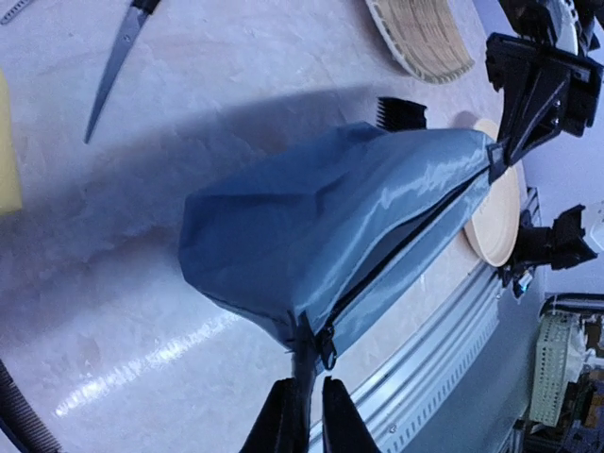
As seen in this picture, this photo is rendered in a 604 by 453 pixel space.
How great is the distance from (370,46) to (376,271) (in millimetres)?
255

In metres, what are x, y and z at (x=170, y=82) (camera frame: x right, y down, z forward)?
(-0.080, -0.088, 0.178)

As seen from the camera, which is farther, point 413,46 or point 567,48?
point 413,46

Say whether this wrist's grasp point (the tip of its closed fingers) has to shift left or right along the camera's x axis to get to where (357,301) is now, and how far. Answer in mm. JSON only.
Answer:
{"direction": "right", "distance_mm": 18}

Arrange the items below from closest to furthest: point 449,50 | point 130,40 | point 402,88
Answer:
point 130,40, point 402,88, point 449,50

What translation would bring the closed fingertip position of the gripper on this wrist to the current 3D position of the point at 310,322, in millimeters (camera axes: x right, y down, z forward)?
(1, -23, 2)

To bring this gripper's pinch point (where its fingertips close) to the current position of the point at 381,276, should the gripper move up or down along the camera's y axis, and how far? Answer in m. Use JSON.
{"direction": "up", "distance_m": 0.031}

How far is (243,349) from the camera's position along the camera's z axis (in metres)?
0.205

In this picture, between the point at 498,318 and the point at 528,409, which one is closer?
the point at 498,318

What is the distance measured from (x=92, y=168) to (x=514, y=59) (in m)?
0.289

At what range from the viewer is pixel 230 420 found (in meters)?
0.196

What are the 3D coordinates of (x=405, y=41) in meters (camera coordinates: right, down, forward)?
(0.111, -0.200, 0.311)

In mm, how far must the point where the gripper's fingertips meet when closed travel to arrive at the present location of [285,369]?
139

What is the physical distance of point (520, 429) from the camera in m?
0.591

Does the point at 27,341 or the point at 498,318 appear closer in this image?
the point at 27,341

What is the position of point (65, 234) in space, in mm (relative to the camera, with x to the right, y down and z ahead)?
(-124, 4, 144)

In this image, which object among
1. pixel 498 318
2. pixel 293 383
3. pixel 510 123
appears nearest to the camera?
pixel 293 383

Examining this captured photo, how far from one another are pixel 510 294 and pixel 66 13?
0.655 m

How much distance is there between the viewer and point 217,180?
19.7 centimetres

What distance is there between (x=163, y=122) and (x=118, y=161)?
3.6 cm

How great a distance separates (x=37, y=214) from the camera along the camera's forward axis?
0.134 meters

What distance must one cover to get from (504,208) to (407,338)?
0.292m

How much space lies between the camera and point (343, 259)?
0.366 feet

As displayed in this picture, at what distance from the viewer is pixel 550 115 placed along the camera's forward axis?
0.644ft

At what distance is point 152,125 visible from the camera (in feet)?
0.568

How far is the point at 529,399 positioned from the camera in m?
0.649

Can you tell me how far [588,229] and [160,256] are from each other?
540mm
